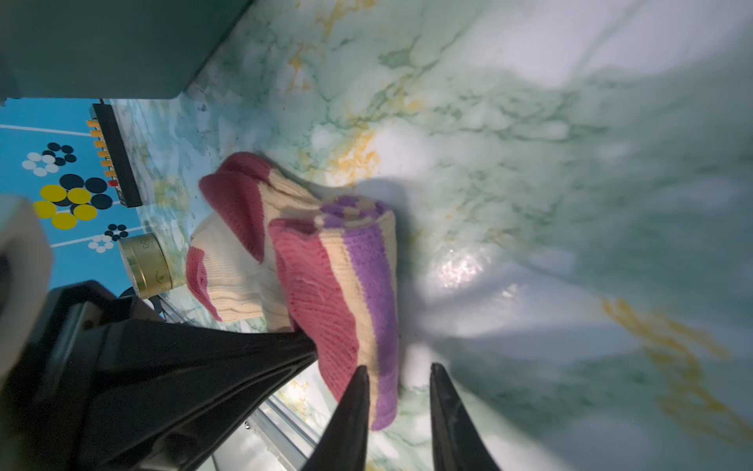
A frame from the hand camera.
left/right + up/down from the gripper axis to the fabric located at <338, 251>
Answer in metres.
0.017 metres left and 0.044 metres up

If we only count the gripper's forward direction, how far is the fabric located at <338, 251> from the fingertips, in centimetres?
1.1 centimetres

